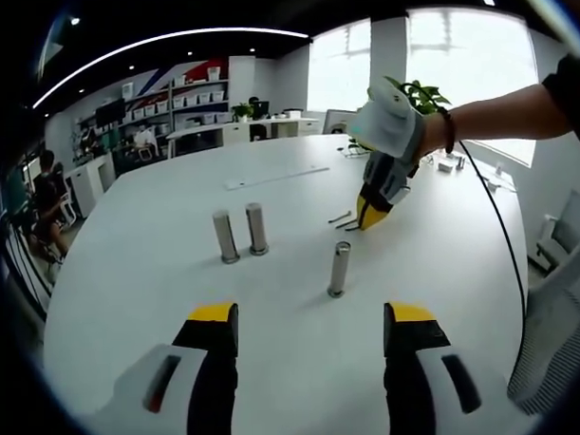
The distance between the camera and the spot at pixel <393, 141> comes out to 0.2m.
Looking through the camera, the spot at pixel <217, 64> is about 3.8m away.
When the spot at pixel <326, 64> and the spot at pixel <305, 158> are compared by distance to the camera, the closer is the spot at pixel <305, 158>.
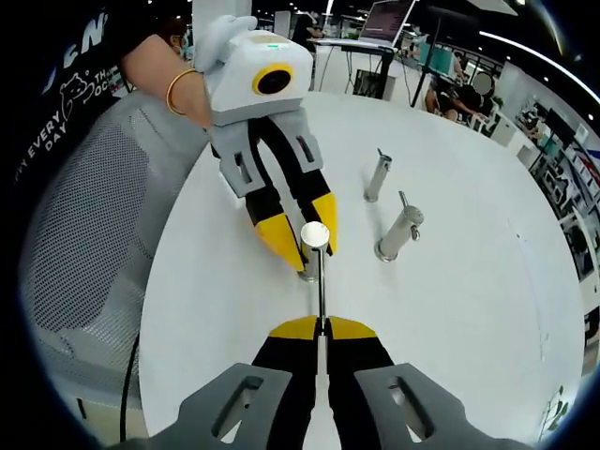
The distance between the camera and the spot at pixel <305, 328> comes out to 0.1m.
When the spot at pixel <179, 348> and the spot at pixel <152, 198> are compared by distance to the camera, the closer is the spot at pixel <179, 348>.
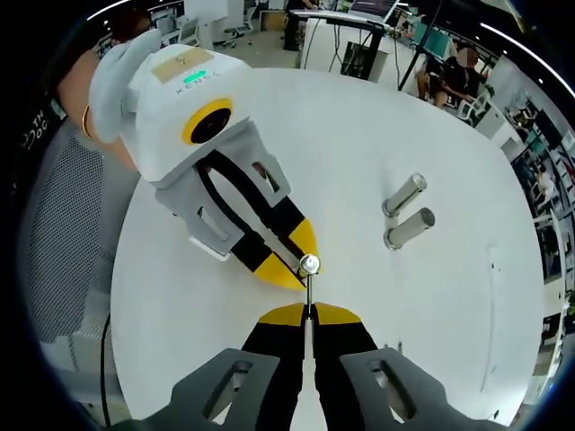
When the spot at pixel <199, 161> and the spot at pixel <160, 301> are compared by distance to the camera, the closer is the spot at pixel <199, 161>.
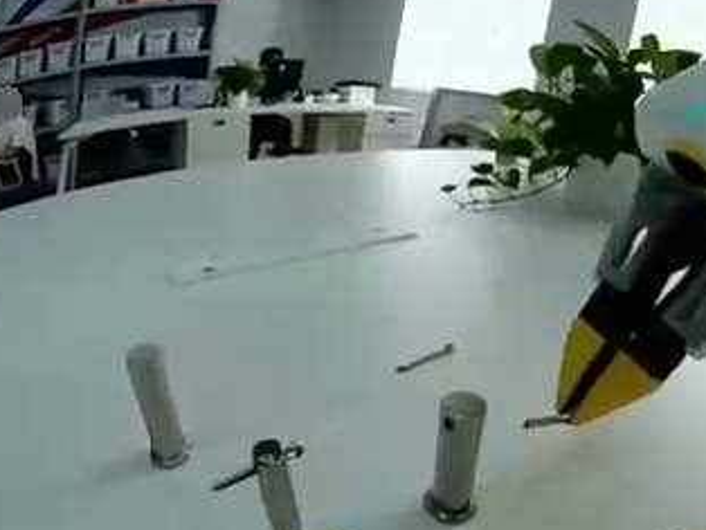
When the spot at pixel <450, 335> and the spot at pixel <324, 108> are compared by distance to the camera, the closer is the spot at pixel <450, 335>.
